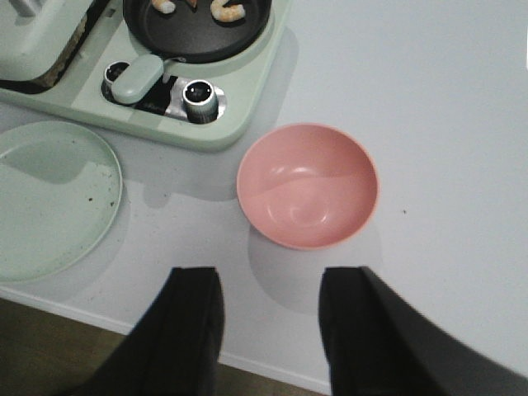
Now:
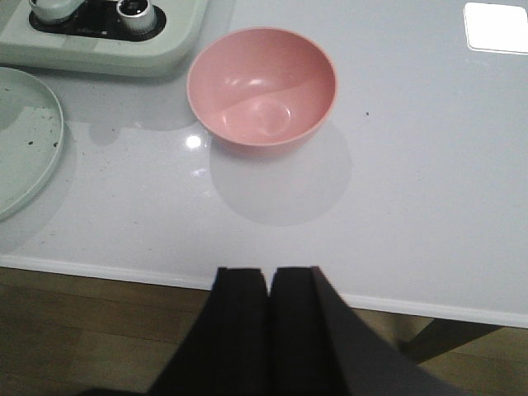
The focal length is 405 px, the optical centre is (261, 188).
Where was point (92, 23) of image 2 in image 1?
[158, 100]
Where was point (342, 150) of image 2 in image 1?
[374, 245]
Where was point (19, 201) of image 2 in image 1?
[76, 260]
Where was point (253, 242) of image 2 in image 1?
[279, 328]
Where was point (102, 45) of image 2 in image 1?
[165, 124]
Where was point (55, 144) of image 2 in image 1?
[112, 204]
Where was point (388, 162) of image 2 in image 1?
[416, 264]
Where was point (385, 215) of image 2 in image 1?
hidden
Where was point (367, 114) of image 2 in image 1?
[404, 212]
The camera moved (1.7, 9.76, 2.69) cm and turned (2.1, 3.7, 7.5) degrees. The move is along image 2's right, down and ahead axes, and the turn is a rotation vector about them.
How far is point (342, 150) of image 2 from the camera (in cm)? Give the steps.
In image 1: (374, 245)
Lens distortion: small
Corrected for the turn = (374, 245) rotated by (-2.1, -3.7, -7.5) degrees = (354, 246)
Parallax in y = 246 - 150 = 96 px
Pixels from centre = 246 - 188 = 58 px
Depth = (focal length · move down - pixels from centre · move ahead) / parallax = (405 · 9.76 - 58 · 2.69) / 96 = (3952.8 - 156.02) / 96 = 3796.78 / 96 = 39.5 cm
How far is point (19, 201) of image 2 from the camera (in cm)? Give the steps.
In image 1: (76, 260)
Lens distortion: small
Corrected for the turn = (76, 260) rotated by (-2.1, -3.7, -7.5) degrees = (54, 304)
Parallax in y = 304 - 201 = 103 px
Pixels from centre = 304 - 188 = 116 px
Depth = (focal length · move down - pixels from centre · move ahead) / parallax = (405 · 9.76 - 116 · 2.69) / 103 = (3952.8 - 312.04) / 103 = 3640.76 / 103 = 35.3 cm
